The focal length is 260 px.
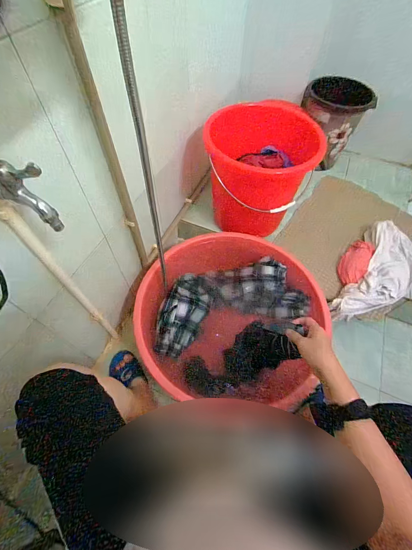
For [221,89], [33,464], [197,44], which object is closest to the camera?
[33,464]

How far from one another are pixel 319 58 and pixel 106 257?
1204 mm

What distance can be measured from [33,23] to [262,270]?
2.447ft

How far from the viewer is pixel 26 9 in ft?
1.101

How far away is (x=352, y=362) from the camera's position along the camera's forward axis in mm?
924

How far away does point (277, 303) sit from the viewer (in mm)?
830

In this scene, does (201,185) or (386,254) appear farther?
(201,185)

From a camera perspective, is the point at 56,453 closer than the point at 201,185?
Yes

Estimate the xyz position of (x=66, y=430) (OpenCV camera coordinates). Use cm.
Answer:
(-22.5, 25.0, 41.9)

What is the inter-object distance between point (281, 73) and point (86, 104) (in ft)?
3.428

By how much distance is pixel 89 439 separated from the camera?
434 millimetres

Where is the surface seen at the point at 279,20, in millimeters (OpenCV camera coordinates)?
(287, -994, 1016)

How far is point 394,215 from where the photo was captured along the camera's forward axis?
1.120 metres

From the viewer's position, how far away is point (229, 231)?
0.956m

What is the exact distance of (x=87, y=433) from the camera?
43.6 centimetres

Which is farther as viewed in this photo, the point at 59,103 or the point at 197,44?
the point at 197,44

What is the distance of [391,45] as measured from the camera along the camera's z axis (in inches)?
43.51

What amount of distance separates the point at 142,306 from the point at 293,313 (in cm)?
46.3

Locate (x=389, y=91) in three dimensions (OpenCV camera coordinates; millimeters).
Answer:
(861, -861, 1221)

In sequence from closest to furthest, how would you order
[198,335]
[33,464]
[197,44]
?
[33,464], [198,335], [197,44]

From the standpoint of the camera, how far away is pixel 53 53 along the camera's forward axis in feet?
1.272

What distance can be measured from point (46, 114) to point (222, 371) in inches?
27.11

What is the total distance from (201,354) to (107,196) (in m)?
0.492
